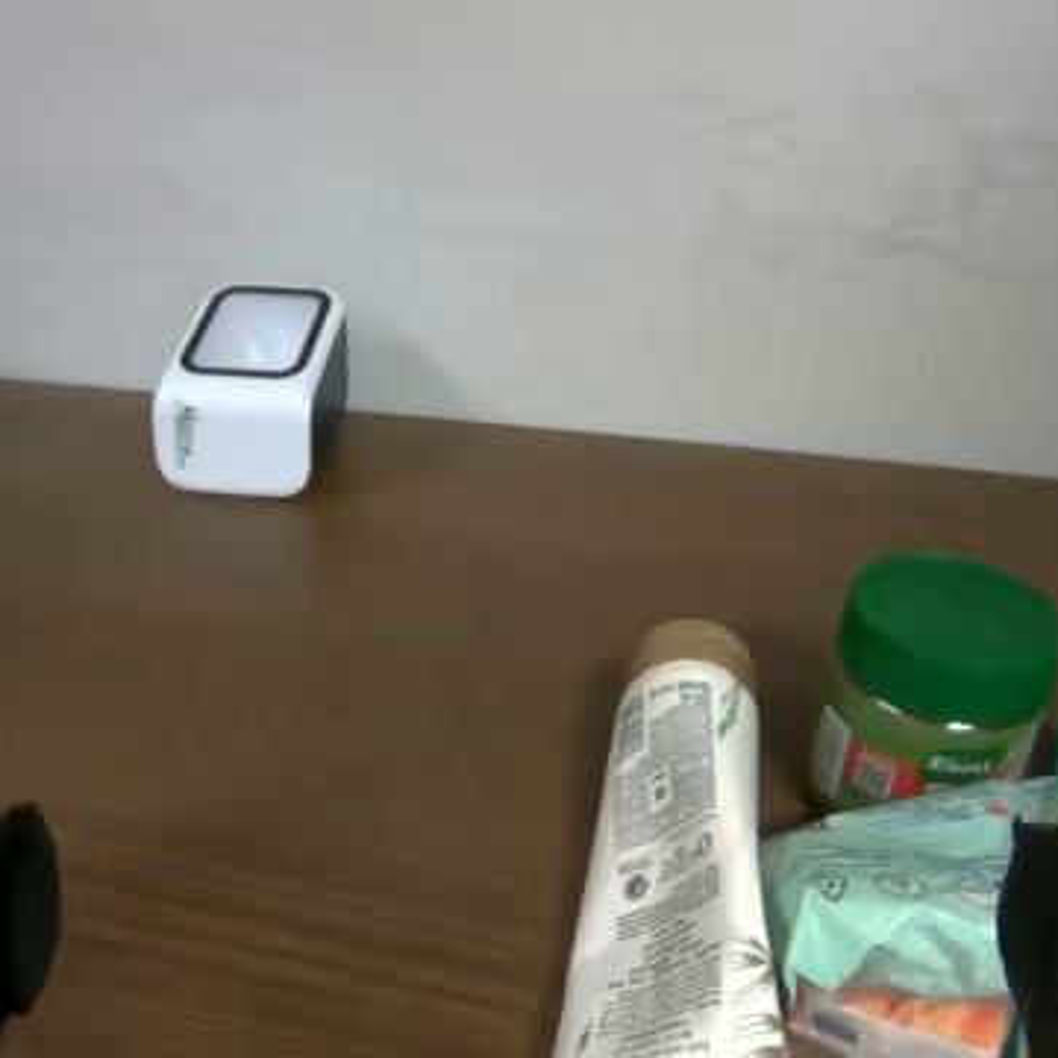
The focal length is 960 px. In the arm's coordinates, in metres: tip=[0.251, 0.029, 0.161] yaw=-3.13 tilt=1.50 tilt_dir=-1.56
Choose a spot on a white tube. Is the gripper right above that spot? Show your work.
White tube: at (668, 853)
Where the gripper would land: below the picture
Error right in the picture ~ 0.047 m
Error up in the picture ~ 0.127 m
Picture right, in the arm's axes = (cos(yaw), sin(yaw)) = (cos(-3.13), sin(-3.13)) = (-1.000, -0.012)
Picture up, in the arm's axes = (-sin(yaw), cos(yaw)) = (0.012, -1.000)
Move = error right * picture right + error up * picture up = 0.047 * (-1.000, -0.012) + 0.127 * (0.012, -1.000) = (-0.045, -0.128) m
New position = tip + move = (0.251, 0.029) + (-0.045, -0.128) = (0.206, -0.099) m
Distance to move = sqrt((-0.045)**2 + (-0.128)**2) = 0.136 m
Lined up (within 0.02 m)? 0.136 >= 0.02, so no
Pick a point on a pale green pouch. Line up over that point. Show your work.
Pale green pouch: at (912, 900)
Where the gripper would land: below the picture
Error right in the picture ~ 0.100 m
Error up in the picture ~ 0.094 m
Picture right, in the arm's axes = (cos(yaw), sin(yaw)) = (cos(-3.13), sin(-3.13)) = (-1.000, -0.012)
Picture up, in the arm's axes = (-sin(yaw), cos(yaw)) = (0.012, -1.000)
Move = error right * picture right + error up * picture up = 0.100 * (-1.000, -0.012) + 0.094 * (0.012, -1.000) = (-0.099, -0.095) m
New position = tip + move = (0.251, 0.029) + (-0.099, -0.095) = (0.152, -0.066) m
Distance to move = sqrt((-0.099)**2 + (-0.095)**2) = 0.137 m
Lined up already (within 0.02 m)? 0.137 >= 0.02, so no
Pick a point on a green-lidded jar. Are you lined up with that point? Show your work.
Green-lidded jar: at (936, 686)
Where the gripper would land: below the picture
Error right in the picture ~ 0.129 m
Error up in the picture ~ 0.163 m
Picture right, in the arm's axes = (cos(yaw), sin(yaw)) = (cos(-3.13), sin(-3.13)) = (-1.000, -0.012)
Picture up, in the arm's axes = (-sin(yaw), cos(yaw)) = (0.012, -1.000)
Move = error right * picture right + error up * picture up = 0.129 * (-1.000, -0.012) + 0.163 * (0.012, -1.000) = (-0.127, -0.165) m
New position = tip + move = (0.251, 0.029) + (-0.127, -0.165) = (0.124, -0.136) m
Distance to move = sqrt((-0.127)**2 + (-0.165)**2) = 0.208 m
Lined up (within 0.02 m)? 0.208 >= 0.02, so no
